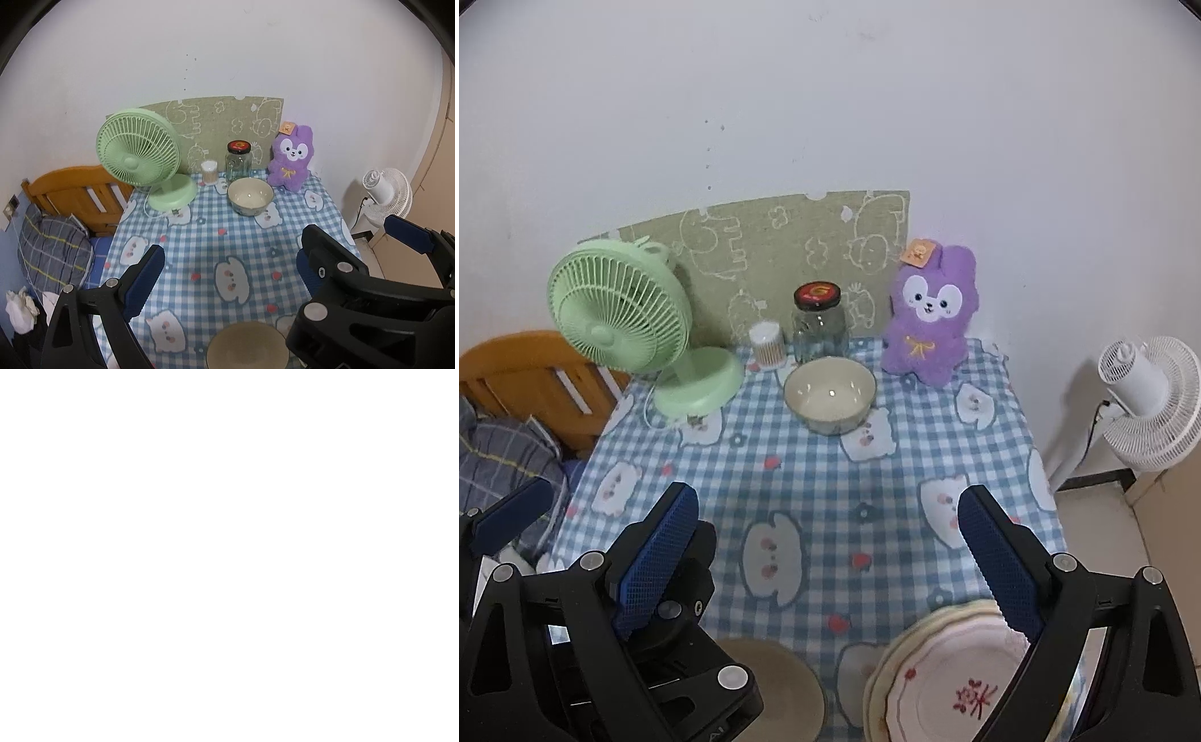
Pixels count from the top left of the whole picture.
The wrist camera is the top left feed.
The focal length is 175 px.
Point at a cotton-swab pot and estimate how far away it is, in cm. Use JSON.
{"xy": [209, 172], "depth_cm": 55.7}
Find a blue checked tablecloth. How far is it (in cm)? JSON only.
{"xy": [199, 244], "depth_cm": 43.3}
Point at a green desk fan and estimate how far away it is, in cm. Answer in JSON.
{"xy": [142, 159], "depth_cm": 33.4}
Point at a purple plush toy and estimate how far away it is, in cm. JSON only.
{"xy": [290, 159], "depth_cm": 51.3}
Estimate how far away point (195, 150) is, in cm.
58.2
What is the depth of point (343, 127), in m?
0.531
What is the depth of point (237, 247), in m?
0.425
